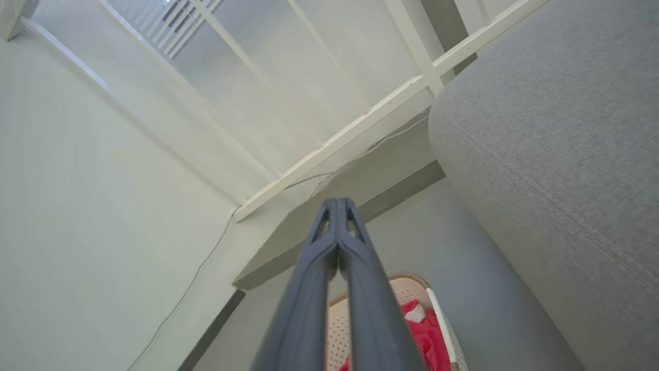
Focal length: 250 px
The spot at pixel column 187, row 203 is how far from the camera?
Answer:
89 cm
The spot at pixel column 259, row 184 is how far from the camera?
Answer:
104 cm
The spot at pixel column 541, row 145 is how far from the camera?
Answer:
23 cm
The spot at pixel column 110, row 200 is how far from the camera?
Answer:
77 cm
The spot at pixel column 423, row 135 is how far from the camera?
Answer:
84 cm
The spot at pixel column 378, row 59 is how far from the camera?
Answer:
91 cm
